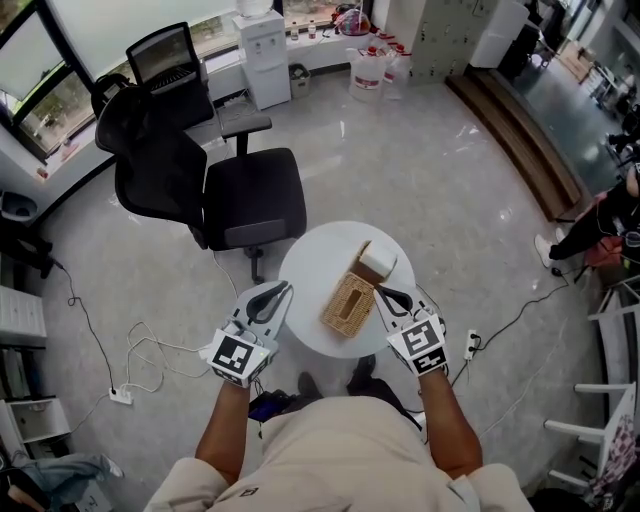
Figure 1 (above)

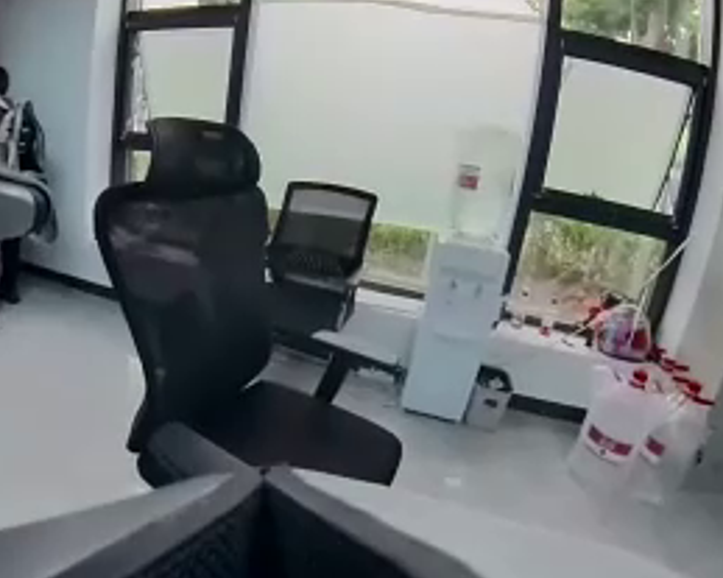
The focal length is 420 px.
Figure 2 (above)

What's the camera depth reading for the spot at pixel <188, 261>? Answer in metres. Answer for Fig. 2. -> It's 0.87 m away.
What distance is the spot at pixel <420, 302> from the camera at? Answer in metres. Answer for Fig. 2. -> Close to 2.46 m.
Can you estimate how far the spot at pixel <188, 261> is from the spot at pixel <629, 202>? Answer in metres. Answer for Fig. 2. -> Somewhere around 2.40 m.
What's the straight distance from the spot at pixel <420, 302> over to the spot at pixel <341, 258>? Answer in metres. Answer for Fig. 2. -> Around 0.61 m.
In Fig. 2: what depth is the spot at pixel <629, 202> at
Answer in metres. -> Approximately 2.27 m.
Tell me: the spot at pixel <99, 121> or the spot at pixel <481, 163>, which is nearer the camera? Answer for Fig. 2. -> The spot at pixel <481, 163>.
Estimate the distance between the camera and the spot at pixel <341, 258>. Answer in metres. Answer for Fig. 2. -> Estimated at 2.10 m.
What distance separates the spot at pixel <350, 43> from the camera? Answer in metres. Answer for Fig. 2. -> It's 2.22 m away.
